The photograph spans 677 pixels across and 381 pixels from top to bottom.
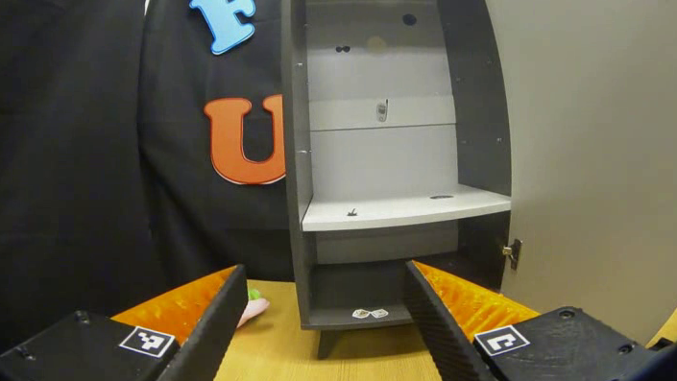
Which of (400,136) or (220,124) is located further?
(220,124)

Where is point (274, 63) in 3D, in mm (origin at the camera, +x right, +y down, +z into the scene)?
(-189, -412, 804)

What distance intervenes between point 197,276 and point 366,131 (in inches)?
30.64

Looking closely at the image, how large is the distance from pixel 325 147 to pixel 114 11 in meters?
0.825

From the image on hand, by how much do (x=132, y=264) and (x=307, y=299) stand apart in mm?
674

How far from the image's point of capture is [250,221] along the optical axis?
878mm

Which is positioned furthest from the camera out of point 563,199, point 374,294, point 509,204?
point 374,294

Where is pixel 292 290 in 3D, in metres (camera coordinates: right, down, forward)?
(-0.125, 0.323, 0.818)

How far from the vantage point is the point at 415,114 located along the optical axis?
64.7 cm

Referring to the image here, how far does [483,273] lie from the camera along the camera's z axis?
55.4cm

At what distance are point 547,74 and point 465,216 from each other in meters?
0.252

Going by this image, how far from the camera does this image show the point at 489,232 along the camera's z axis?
0.523 metres

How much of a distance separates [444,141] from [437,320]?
616 millimetres

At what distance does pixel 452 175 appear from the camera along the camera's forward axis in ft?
2.227

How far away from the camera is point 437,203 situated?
1.606 ft

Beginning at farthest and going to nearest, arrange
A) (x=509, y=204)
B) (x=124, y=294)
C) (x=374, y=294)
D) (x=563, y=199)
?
(x=124, y=294) > (x=374, y=294) > (x=509, y=204) > (x=563, y=199)

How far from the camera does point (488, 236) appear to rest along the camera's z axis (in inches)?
20.90

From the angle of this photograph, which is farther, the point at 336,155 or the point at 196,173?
the point at 196,173

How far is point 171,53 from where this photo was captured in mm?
791

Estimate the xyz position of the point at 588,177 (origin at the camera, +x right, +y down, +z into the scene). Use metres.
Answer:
(0.275, 0.001, 0.258)

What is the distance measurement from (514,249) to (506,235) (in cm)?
3.4

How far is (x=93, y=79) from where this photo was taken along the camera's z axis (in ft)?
1.990
